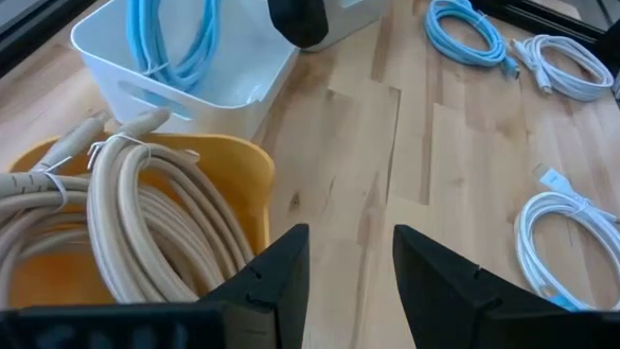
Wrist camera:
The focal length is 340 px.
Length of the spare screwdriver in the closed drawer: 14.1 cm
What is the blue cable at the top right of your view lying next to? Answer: A coiled white cable.
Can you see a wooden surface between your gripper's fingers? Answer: Yes, a light wooden surface.
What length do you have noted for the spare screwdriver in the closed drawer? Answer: The spare screwdriver is noted as 14.1 cm long.
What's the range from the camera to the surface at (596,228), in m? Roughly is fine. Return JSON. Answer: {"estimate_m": 0.36}
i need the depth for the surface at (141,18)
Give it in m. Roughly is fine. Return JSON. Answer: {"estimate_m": 0.28}
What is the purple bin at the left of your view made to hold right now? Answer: It's yellow-orange, not purple; it holds beige cables.
